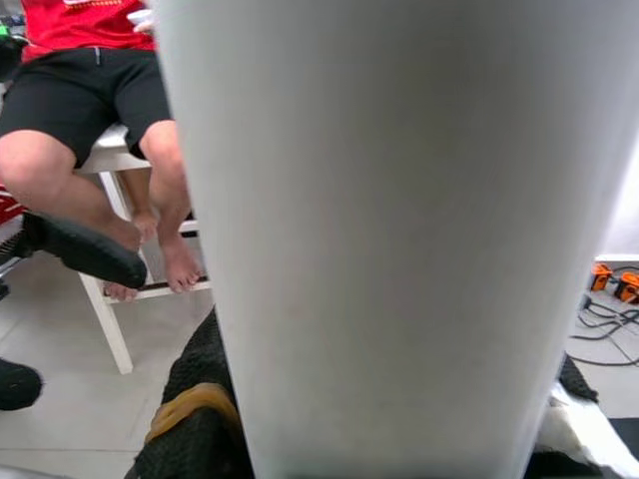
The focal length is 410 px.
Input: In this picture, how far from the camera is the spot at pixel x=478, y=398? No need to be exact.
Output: Approximately 52 millimetres
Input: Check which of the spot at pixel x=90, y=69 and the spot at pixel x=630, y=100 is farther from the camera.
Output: The spot at pixel x=90, y=69
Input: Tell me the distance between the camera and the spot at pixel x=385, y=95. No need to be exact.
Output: Approximately 40 millimetres
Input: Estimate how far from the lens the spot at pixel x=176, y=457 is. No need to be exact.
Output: Approximately 61 millimetres
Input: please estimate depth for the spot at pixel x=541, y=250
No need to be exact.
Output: Approximately 45 millimetres
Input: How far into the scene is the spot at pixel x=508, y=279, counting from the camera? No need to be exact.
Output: Approximately 46 millimetres
